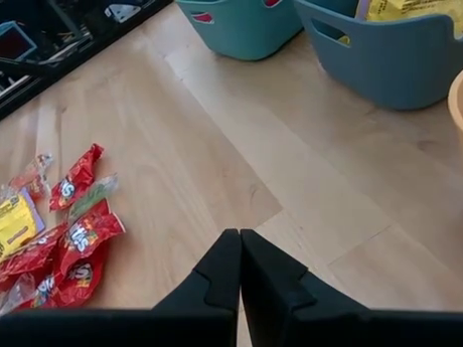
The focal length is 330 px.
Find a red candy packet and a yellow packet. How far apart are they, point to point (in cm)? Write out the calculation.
Red candy packet: pixel (69, 189), depth ≈ 35.4 cm
Yellow packet: pixel (11, 224), depth ≈ 35.8 cm
Gap across the image ≈ 7.8 cm
Depth gap = 35.8 - 35.4 = 0.4 cm
Total distance = sqrt(gap across the image^2 + depth gap^2) = sqrt(7.8^2 + 0.4^2) = 7.8 cm
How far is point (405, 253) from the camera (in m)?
0.177
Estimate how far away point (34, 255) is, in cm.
28.7
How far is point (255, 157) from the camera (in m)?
0.275
